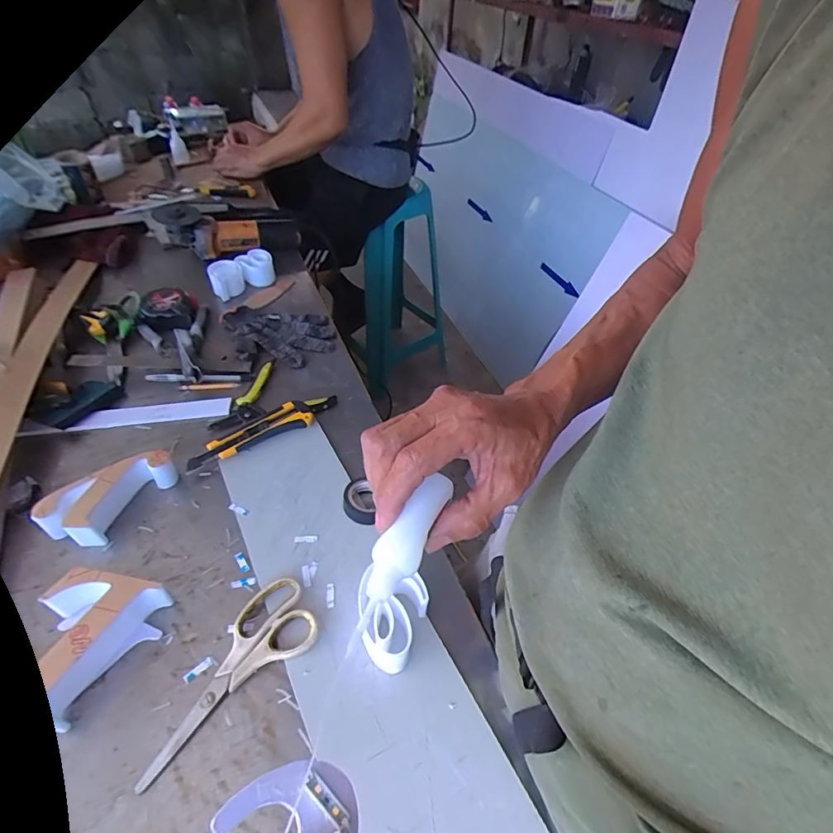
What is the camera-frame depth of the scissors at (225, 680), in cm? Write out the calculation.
Edge pixels: (134, 786), (318, 626)
Actual span across the view ≈ 22.4 cm
Apparent span = √((318 - 134)² + (786 - 626)²) = 244 px
Focal length ≈ 460 px
Depth = focal length × actual span / apparent span = 460 × 22.4 / 244 = 42.2 cm
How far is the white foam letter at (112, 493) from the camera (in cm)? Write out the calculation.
Edge pixels: (46, 534), (178, 472)
Actual span across the view ≈ 16.8 cm
Apparent span = √((178 - 46)² + (534 - 472)²) = 146 px
Depth = focal length × actual span / apparent span = 460 × 16.8 / 146 = 52.9 cm
